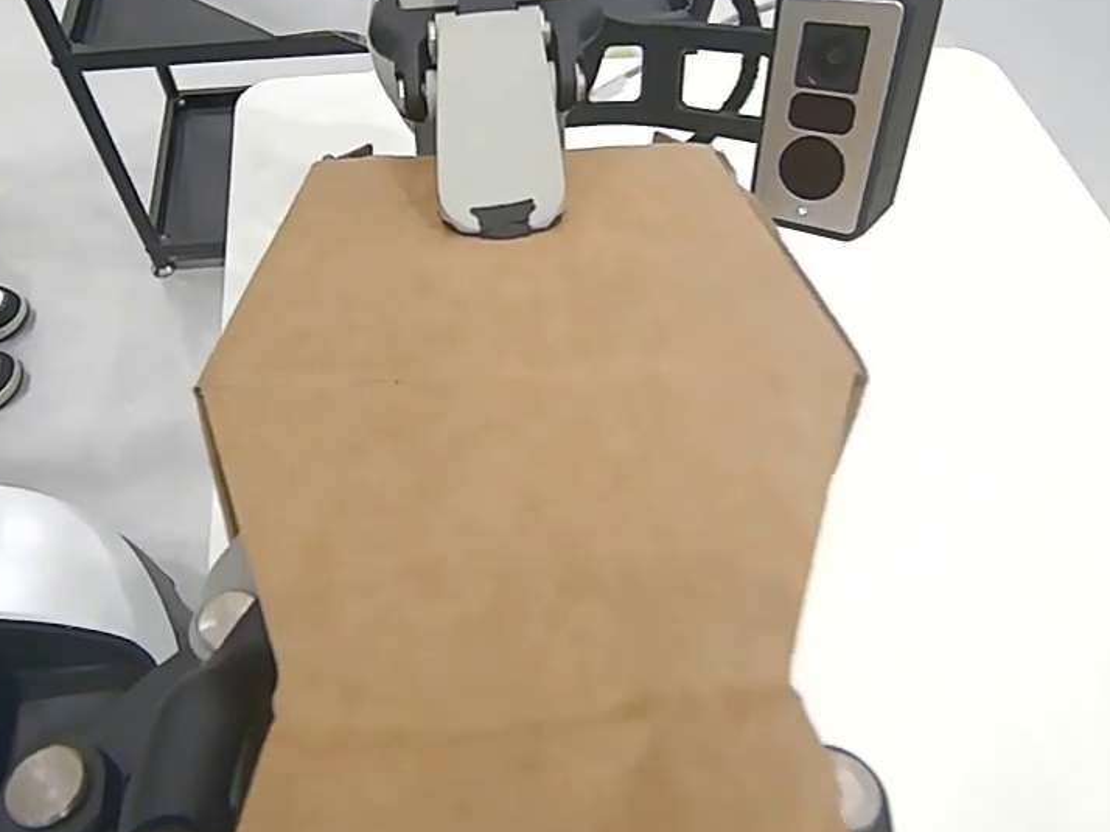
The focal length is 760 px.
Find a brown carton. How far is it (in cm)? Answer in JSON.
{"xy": [521, 489], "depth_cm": 8.3}
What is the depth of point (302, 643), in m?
0.07
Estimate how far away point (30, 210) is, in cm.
116.1
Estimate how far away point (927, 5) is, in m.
0.18
